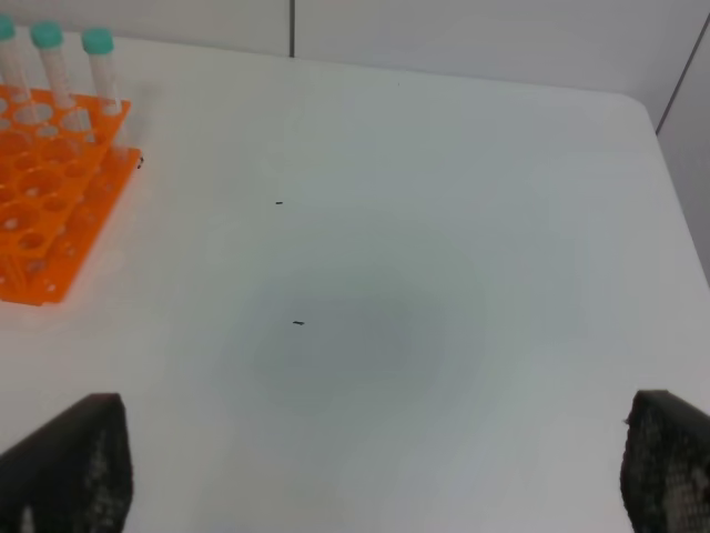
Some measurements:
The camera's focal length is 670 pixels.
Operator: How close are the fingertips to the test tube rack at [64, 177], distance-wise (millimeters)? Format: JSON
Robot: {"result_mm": 420}
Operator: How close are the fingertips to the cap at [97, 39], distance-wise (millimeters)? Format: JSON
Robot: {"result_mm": 447}
